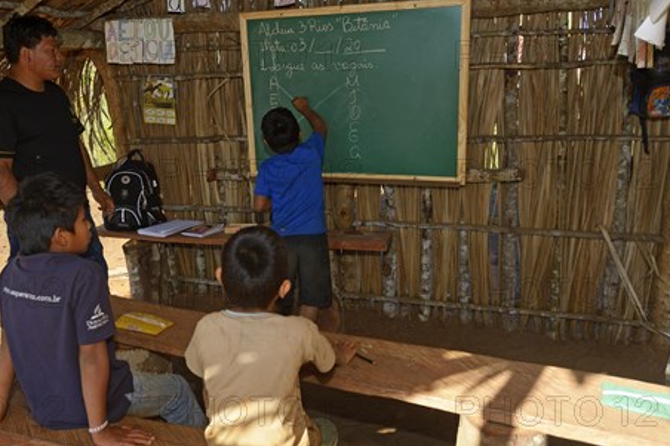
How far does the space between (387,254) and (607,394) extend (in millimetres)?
2659

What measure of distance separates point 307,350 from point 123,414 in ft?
2.84

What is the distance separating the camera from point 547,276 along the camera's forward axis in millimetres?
4596

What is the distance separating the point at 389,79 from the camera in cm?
441

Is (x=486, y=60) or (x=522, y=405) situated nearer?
(x=522, y=405)

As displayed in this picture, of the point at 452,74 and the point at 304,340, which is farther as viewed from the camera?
the point at 452,74

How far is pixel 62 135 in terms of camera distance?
3387 mm

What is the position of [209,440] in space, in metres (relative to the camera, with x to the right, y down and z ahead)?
(-0.43, 0.75, 2.09)

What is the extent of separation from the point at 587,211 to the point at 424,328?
1495 millimetres

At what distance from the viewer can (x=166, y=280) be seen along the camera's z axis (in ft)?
18.8

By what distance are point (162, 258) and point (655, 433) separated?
4.45m

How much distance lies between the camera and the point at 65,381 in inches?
83.8

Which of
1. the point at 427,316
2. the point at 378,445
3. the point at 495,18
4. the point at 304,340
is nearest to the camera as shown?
the point at 304,340

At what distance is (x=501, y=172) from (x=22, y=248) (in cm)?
329

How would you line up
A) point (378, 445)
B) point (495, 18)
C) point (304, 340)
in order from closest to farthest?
point (304, 340), point (378, 445), point (495, 18)

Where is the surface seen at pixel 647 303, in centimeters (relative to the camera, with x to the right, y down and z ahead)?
(219, 56, 443)

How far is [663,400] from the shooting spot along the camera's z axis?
7.74 ft

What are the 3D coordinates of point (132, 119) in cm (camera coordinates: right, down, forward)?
(-178, -91, 528)

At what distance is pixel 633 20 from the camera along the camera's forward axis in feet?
11.4

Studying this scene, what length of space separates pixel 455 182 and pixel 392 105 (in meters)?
0.72

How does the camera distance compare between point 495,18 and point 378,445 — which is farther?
point 495,18

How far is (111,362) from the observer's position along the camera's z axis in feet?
7.63

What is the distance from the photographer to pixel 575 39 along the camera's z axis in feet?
13.3
